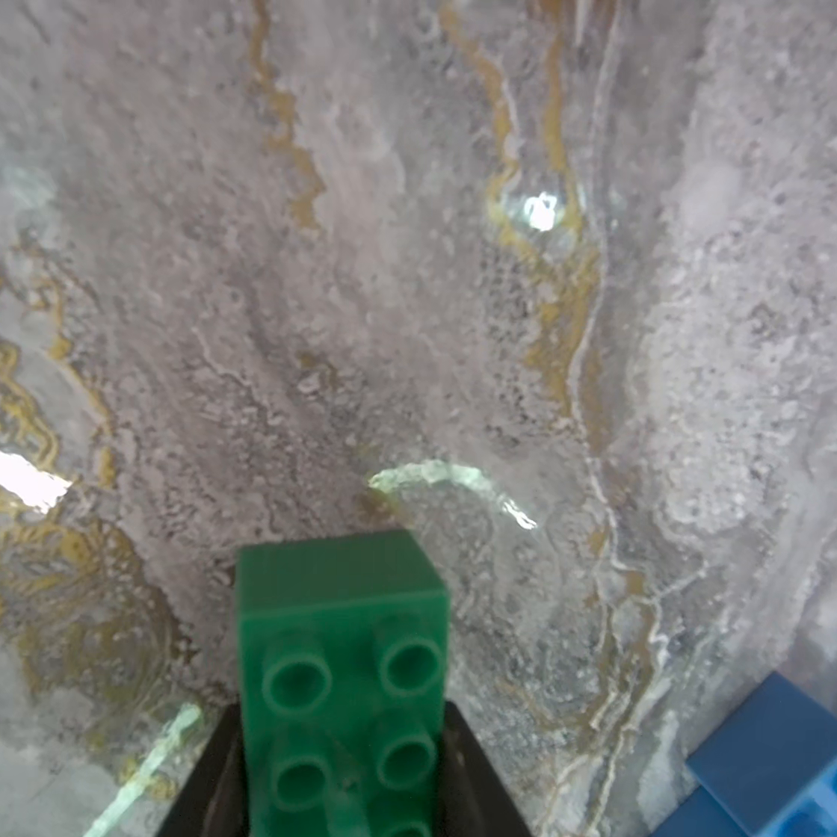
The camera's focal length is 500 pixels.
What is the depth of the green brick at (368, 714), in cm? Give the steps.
True size ≈ 3.0 cm
Edges: (243, 717), (442, 713)
Size in the image = √((442 − 243)² + (717 − 713)²) = 199 px
Distance = focal length × true size ÷ size in the image = 500 × 3.0 ÷ 199 = 7.5 cm
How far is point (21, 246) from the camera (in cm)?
6.8
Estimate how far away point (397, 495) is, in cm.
9.0
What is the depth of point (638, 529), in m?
0.103
